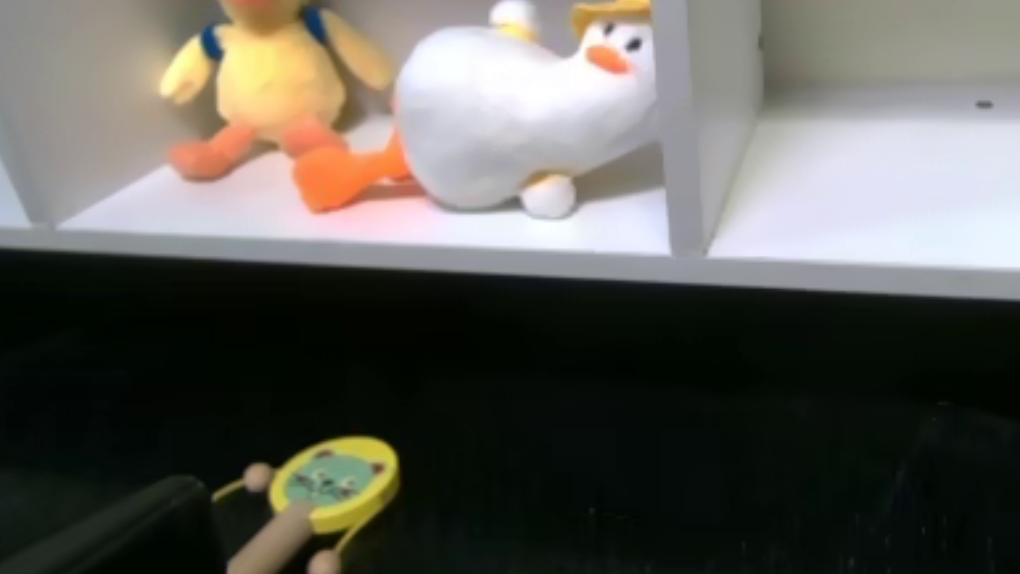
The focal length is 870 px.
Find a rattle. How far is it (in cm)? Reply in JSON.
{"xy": [334, 482], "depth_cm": 34.0}
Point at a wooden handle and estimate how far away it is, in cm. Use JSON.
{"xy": [252, 570], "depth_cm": 30.1}
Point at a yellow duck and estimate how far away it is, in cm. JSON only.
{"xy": [281, 93], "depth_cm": 44.9}
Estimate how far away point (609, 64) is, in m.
0.34
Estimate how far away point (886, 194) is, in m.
0.35
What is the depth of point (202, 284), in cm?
52.6
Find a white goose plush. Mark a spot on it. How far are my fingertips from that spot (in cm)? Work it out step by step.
Where the fingertips would meet: at (634, 501), depth ≈ 9.9 cm
White goose plush: at (521, 117), depth ≈ 34.3 cm
Ahead = object depth − fingertip depth = 34.3 − 9.9 = 24.4 cm
Right of the fingertips ≈ -4.4 cm
Down from the fingertips ≈ -7.7 cm
Straight-line distance = √(ahead² + right² + down²) = √(24.4² + (-4.4)² + (-7.7)²) = 26.0 cm
